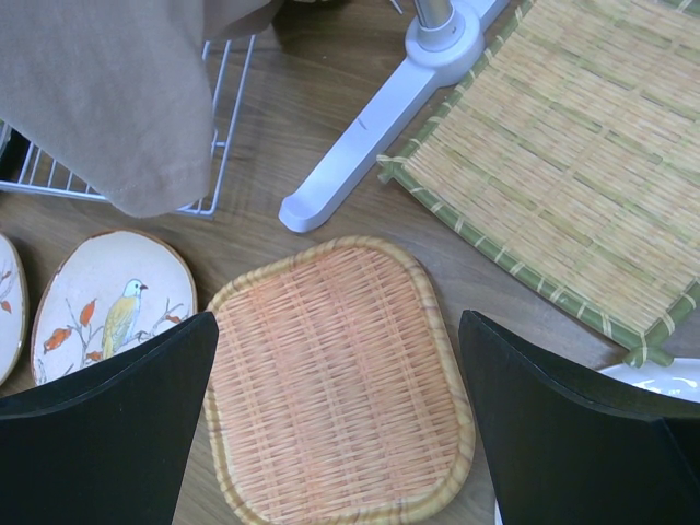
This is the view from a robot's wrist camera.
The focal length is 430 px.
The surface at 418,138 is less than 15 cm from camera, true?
No
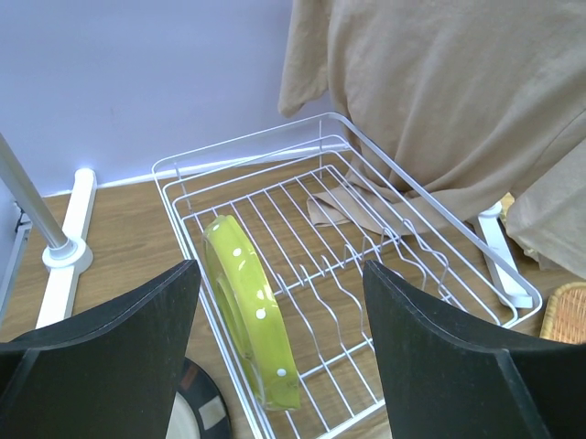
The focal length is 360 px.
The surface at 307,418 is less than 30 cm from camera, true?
No
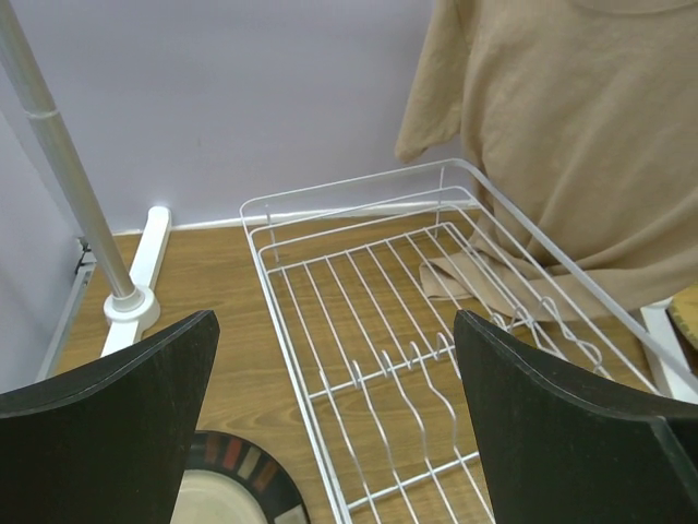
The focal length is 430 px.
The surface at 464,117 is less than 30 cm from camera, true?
No
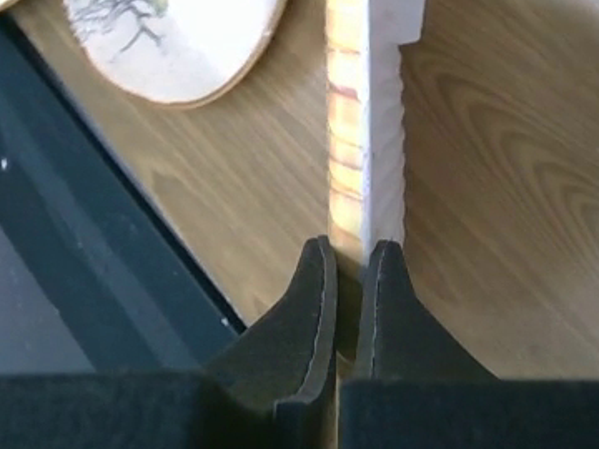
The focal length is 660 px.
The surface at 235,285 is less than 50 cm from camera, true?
Yes
